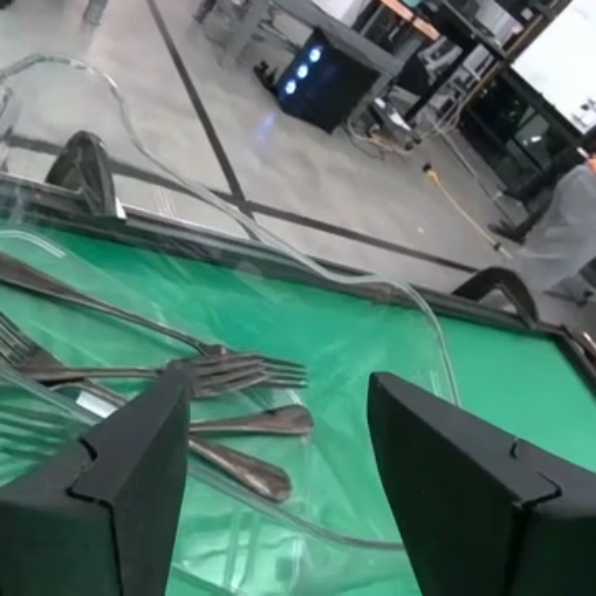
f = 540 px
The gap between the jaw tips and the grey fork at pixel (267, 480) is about 201 millimetres.
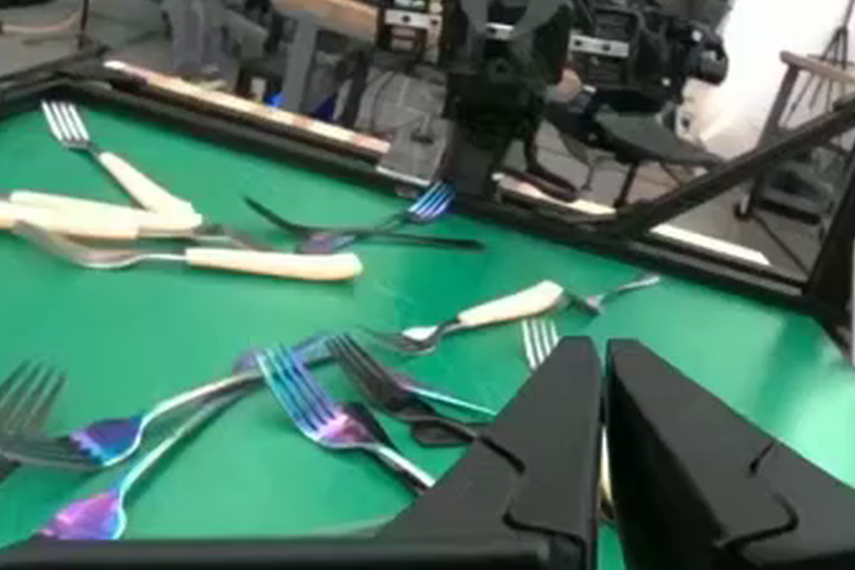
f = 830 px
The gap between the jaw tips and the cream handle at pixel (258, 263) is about 443 millimetres.
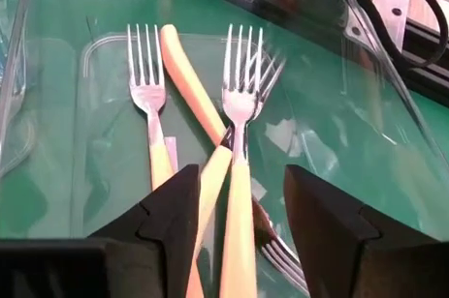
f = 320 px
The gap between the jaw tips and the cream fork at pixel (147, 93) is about 125 millimetres.
